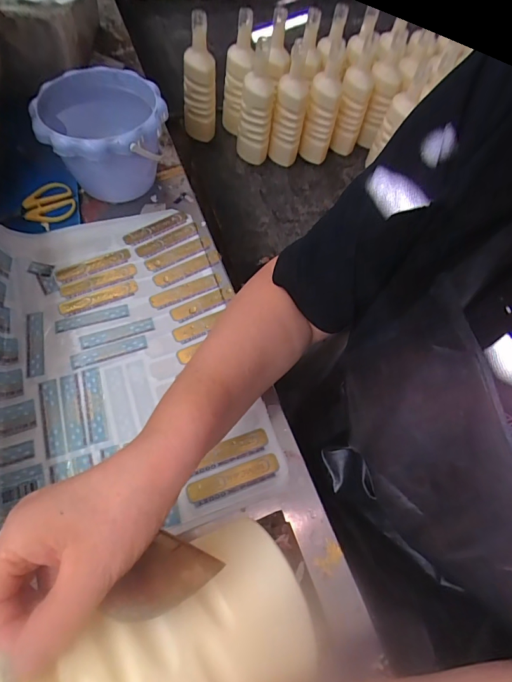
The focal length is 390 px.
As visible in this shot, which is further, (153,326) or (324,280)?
(153,326)

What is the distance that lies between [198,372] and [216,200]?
0.81m

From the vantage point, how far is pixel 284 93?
89.3 cm

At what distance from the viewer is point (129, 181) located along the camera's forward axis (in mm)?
512

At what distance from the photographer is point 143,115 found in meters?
0.52

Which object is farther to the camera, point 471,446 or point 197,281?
point 197,281

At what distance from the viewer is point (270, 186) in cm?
96.3

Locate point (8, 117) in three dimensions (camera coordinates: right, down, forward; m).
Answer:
(-0.318, -0.287, 0.501)

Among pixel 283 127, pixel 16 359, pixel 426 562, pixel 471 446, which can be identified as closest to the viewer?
pixel 471 446

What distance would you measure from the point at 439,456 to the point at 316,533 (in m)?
0.17

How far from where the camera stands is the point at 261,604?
0.24 metres

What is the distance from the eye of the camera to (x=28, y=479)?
1.231 ft

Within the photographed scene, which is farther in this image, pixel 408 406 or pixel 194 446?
pixel 408 406

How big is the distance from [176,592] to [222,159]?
0.93 m

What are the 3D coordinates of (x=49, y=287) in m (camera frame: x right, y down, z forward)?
(-0.253, -0.066, 0.476)

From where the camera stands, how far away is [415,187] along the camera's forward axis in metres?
0.25

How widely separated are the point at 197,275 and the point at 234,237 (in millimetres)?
379

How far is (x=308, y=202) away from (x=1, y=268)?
70.5 centimetres

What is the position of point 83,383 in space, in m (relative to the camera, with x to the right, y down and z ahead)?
(-0.187, 0.046, 0.423)

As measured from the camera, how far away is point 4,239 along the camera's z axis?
1.541ft

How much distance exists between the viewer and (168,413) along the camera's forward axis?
254 mm

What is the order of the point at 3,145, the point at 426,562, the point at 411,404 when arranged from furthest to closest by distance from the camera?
the point at 3,145 > the point at 426,562 > the point at 411,404

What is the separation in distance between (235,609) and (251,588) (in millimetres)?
16
